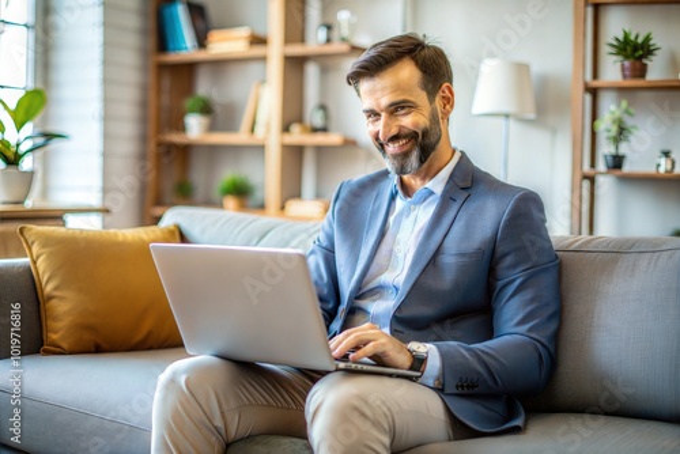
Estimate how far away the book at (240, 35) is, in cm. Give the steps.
Opposite edges: (206, 35), (265, 37)
Actual size ≈ 29.6 cm
Size in pixels = √((265 - 206)² + (37 - 35)²) = 59 px
Focal length ≈ 860 px
Distance = focal length · actual size / size in pixels = 860 · 29.6 / 59 = 431.5 cm
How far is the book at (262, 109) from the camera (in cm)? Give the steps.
Opposite edges: (266, 83), (259, 137)
Actual size ≈ 27.4 cm
Size in pixels = √((266 - 259)² + (137 - 83)²) = 54 px
Distance = focal length · actual size / size in pixels = 860 · 27.4 / 54 = 436.4 cm
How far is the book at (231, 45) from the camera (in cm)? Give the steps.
Opposite edges: (206, 47), (251, 44)
Actual size ≈ 22.7 cm
Size in pixels = √((251 - 206)² + (47 - 44)²) = 45 px
Distance = focal length · actual size / size in pixels = 860 · 22.7 / 45 = 433.8 cm
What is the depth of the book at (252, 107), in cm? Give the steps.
Opposite edges: (256, 81), (245, 134)
Actual size ≈ 27.3 cm
Size in pixels = √((256 - 245)² + (134 - 81)²) = 54 px
Distance = focal length · actual size / size in pixels = 860 · 27.3 / 54 = 434.8 cm
